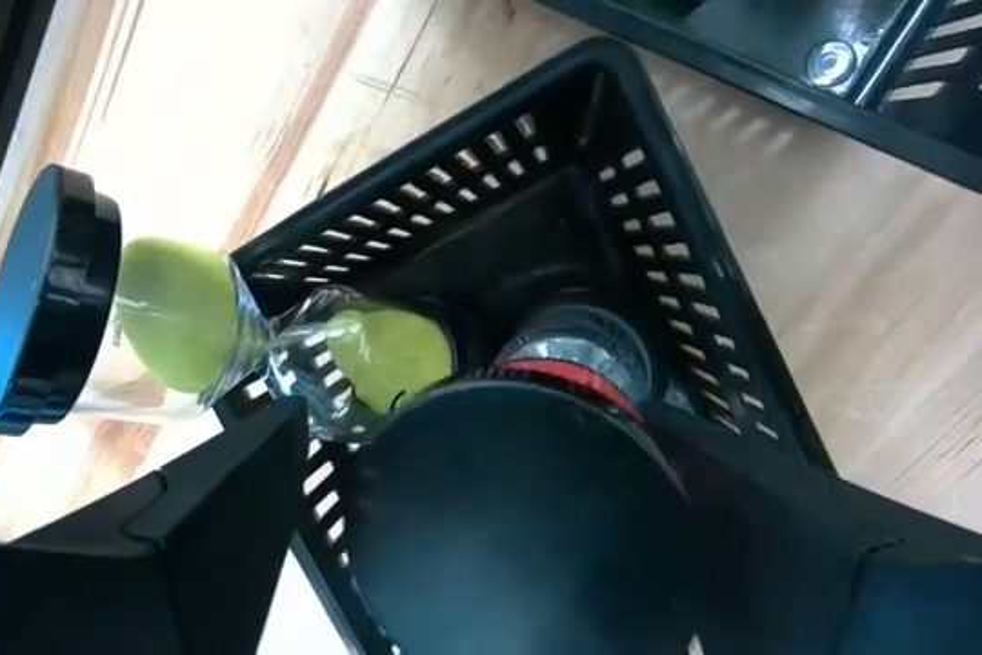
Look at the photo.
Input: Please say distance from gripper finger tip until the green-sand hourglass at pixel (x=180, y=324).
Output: About 5.5 centimetres straight-line.
